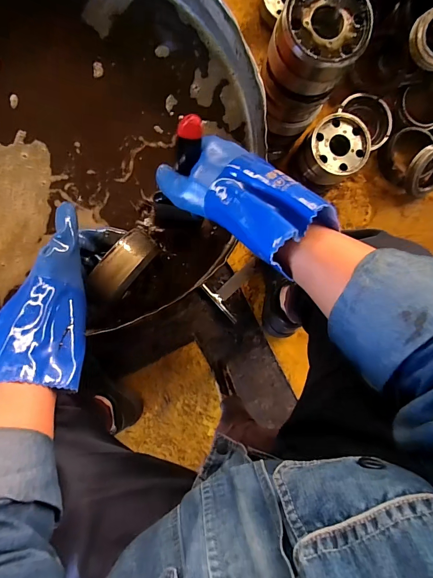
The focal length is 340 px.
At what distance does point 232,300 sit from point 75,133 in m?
0.446

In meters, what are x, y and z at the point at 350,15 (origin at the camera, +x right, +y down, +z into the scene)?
(0.180, -0.365, 0.452)

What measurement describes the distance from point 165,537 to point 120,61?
55.8 cm

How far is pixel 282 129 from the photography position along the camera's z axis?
665mm

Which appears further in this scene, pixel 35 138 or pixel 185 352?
pixel 185 352

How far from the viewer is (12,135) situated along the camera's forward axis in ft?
1.500

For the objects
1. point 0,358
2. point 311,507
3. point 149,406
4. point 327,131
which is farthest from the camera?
point 149,406

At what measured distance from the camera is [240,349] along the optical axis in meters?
0.778

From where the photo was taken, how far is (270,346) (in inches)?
30.69

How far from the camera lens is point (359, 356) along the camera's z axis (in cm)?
28.0

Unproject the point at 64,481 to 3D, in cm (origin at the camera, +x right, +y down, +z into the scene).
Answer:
(-15.6, 19.7, 34.6)

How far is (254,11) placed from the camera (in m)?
0.747

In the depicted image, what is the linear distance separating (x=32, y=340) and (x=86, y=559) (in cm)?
22.3

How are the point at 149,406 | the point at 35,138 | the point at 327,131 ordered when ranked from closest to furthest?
the point at 35,138
the point at 327,131
the point at 149,406

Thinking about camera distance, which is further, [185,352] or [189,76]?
[185,352]

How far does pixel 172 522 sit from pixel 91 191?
40.9 cm

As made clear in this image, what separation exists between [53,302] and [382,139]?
0.746 meters

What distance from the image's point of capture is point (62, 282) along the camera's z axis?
369 millimetres

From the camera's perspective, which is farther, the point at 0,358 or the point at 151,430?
the point at 151,430

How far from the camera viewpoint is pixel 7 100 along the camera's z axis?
45.4cm

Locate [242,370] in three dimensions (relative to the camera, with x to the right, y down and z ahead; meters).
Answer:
(0.059, 0.182, 0.758)

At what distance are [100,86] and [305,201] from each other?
0.361 meters

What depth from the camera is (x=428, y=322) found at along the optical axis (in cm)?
23.5
